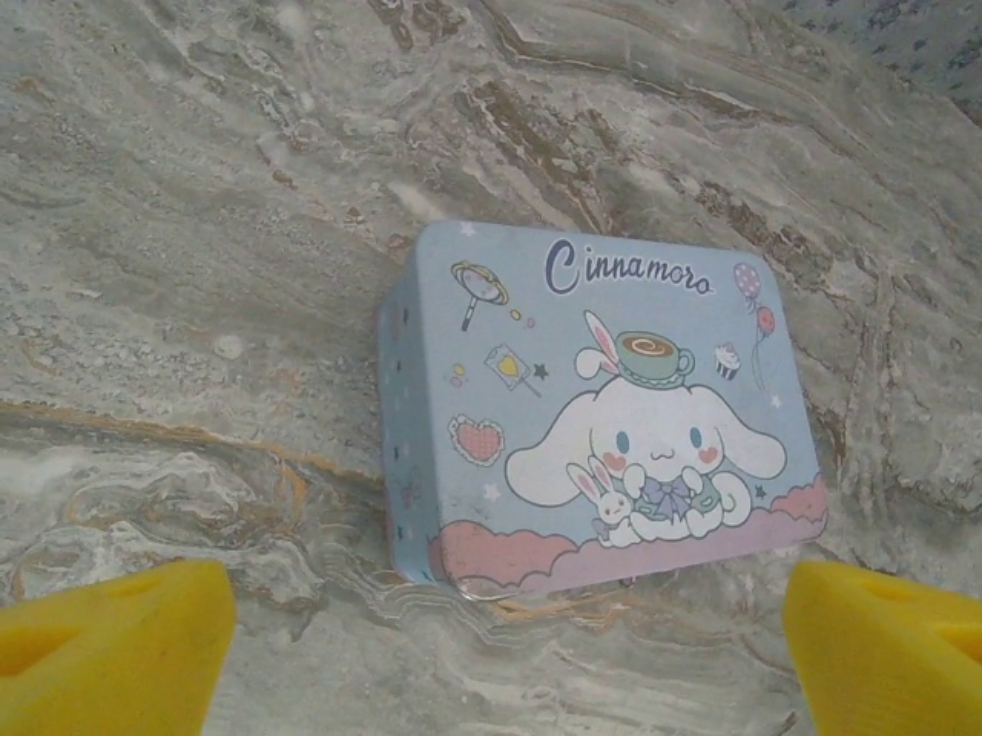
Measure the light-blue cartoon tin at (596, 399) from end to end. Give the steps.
Actual size ≈ 18.4 cm
Edges: (383, 417), (799, 383)
Size in the image = √((799 − 383)² + (417 − 383)²) = 417 px
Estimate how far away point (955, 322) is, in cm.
47.9
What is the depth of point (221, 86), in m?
0.268
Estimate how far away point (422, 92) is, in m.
0.312
